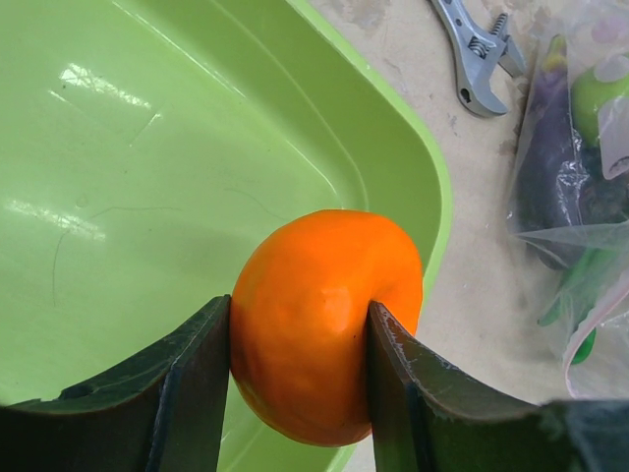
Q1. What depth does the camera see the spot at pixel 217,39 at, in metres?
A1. 0.259 metres

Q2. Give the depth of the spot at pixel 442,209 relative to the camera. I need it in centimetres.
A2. 24.0 centimetres

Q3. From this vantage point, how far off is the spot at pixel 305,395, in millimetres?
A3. 119 millimetres

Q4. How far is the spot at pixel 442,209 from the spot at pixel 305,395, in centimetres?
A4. 15.5 centimetres

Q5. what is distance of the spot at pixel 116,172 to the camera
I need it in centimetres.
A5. 24.8 centimetres

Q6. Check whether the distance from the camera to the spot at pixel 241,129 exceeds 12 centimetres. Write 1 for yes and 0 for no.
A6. 1

